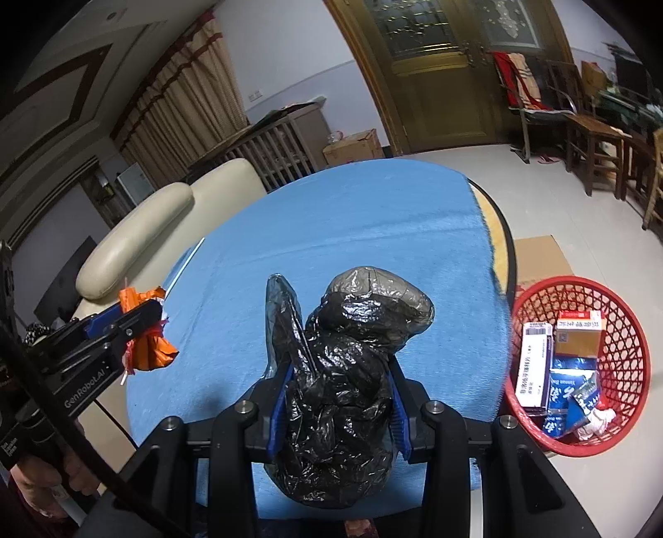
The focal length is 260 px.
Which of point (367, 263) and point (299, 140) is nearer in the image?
point (367, 263)

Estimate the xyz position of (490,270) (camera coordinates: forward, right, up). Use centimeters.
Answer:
(27.5, 19.3, 2.5)

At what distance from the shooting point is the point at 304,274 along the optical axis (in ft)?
1.380

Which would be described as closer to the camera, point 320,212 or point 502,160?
point 320,212

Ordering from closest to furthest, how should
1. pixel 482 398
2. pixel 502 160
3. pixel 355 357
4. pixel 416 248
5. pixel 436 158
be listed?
pixel 355 357 → pixel 482 398 → pixel 416 248 → pixel 502 160 → pixel 436 158

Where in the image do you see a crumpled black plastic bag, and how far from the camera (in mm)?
[344,385], 97 mm

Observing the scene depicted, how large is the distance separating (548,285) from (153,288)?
3.026 feet

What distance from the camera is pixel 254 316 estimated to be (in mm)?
396

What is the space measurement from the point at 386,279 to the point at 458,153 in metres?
2.533

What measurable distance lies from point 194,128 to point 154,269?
9.946 ft

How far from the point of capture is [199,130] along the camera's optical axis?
2480mm

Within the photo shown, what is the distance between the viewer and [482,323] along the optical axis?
0.775ft

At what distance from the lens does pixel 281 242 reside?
1.770ft

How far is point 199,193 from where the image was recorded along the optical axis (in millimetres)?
777

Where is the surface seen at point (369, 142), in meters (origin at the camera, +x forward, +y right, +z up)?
(1.993, 0.298, 1.325)

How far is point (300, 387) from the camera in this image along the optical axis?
0.095 metres

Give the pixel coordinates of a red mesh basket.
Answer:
[622,314]

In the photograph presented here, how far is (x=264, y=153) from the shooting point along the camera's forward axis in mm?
2013

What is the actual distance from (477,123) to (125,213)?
5290 millimetres
